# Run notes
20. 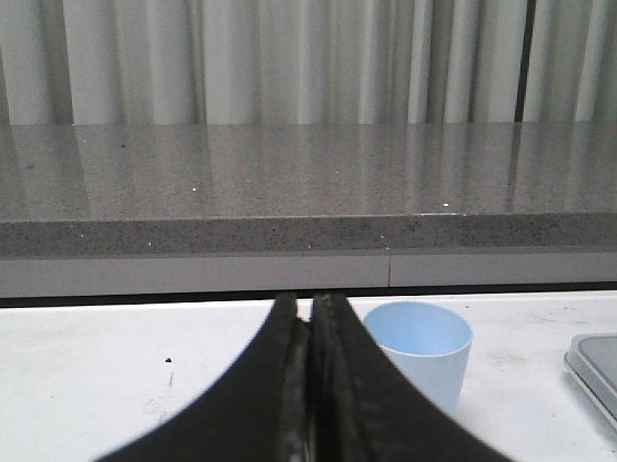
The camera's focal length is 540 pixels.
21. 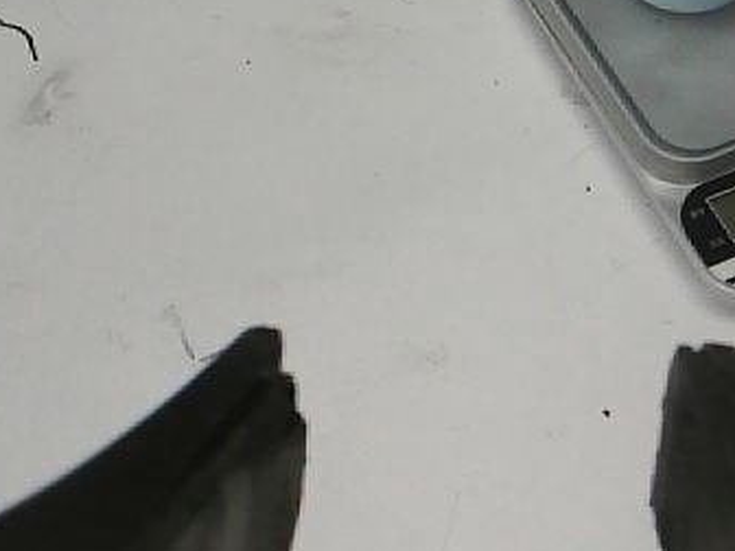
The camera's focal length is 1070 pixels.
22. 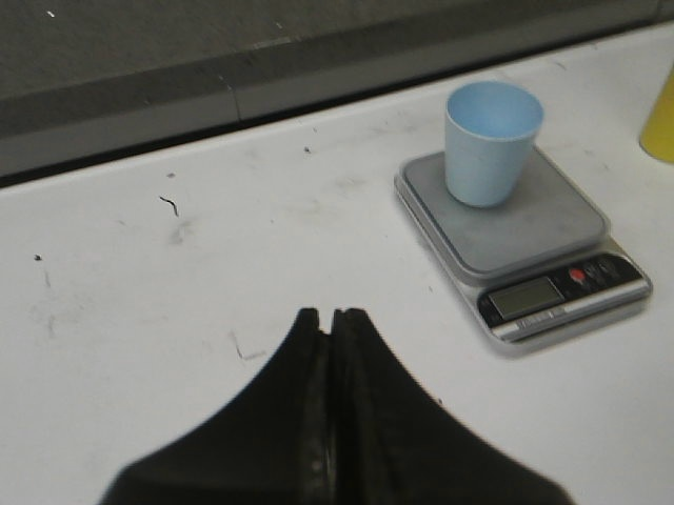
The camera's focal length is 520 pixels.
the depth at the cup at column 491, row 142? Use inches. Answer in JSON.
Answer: {"result_in": 15.1}
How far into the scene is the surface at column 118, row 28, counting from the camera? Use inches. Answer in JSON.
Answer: {"result_in": 21.8}
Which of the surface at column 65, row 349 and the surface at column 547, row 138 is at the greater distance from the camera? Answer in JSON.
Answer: {"result": "surface at column 547, row 138"}
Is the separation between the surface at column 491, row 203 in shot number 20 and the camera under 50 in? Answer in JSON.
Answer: {"result": true}
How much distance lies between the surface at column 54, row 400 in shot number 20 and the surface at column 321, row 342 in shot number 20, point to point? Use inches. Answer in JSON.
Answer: {"result_in": 15.8}
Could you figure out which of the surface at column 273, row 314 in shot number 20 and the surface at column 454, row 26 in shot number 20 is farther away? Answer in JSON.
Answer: {"result": "surface at column 454, row 26 in shot number 20"}
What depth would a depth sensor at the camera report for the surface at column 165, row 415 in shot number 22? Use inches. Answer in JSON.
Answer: {"result_in": 14.7}
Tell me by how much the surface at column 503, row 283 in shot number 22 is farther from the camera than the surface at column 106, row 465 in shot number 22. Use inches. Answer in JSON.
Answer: {"result_in": 2.6}
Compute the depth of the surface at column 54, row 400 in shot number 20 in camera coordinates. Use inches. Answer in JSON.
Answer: {"result_in": 17.3}
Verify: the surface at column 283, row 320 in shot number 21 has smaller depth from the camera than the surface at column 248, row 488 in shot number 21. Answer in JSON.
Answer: {"result": false}
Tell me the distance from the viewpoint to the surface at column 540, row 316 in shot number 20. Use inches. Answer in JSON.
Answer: {"result_in": 22.2}
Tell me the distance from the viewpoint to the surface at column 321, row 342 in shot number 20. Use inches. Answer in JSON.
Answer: {"result_in": 4.3}
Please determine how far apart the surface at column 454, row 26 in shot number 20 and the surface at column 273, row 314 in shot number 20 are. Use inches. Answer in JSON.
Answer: {"result_in": 44.6}
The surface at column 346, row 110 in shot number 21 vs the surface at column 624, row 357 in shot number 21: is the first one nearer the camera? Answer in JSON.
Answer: {"result": false}
